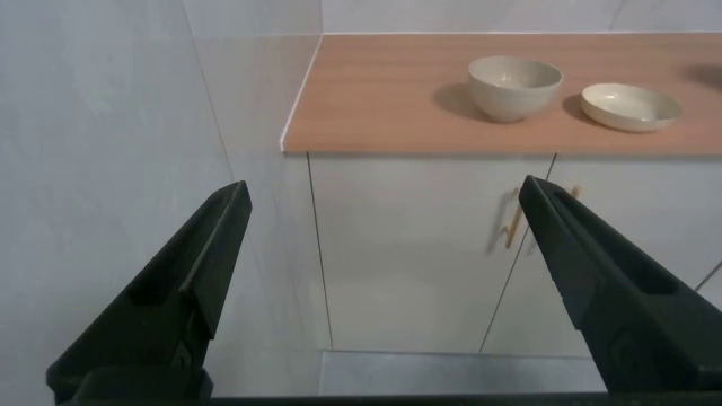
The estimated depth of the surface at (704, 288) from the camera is 76.8 cm.
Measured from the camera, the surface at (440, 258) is 72.0 cm away.
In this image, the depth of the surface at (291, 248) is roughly 59.8 cm.
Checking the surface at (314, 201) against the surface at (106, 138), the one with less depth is the surface at (106, 138).
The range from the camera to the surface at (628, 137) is 54.4 cm.
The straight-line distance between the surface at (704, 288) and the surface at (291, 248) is 87.2 cm.
